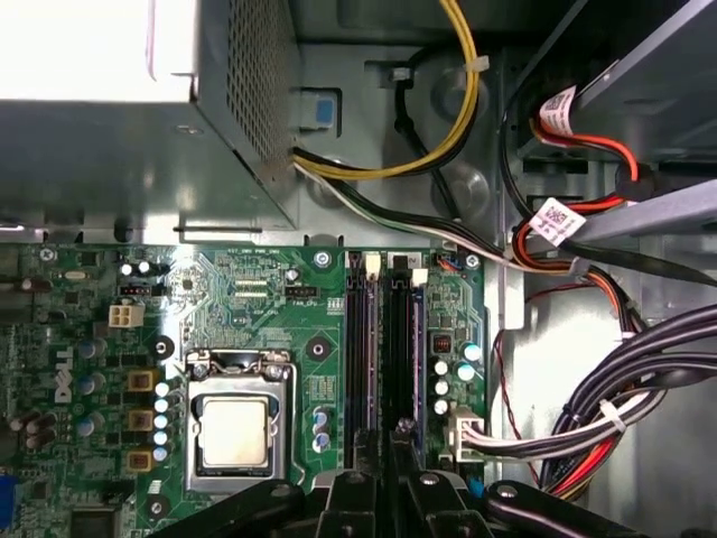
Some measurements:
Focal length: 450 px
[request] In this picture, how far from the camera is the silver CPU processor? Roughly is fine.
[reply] About 0.20 m
